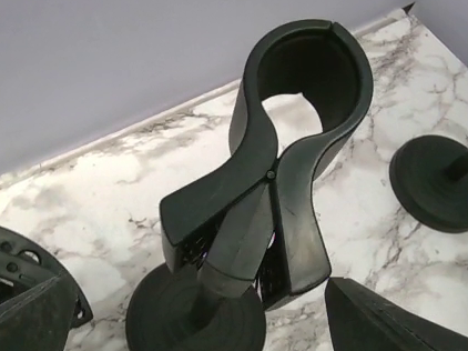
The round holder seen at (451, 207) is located 36.2 cm from the end effector's fingertips.
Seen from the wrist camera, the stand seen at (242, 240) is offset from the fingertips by 1.2 cm right.
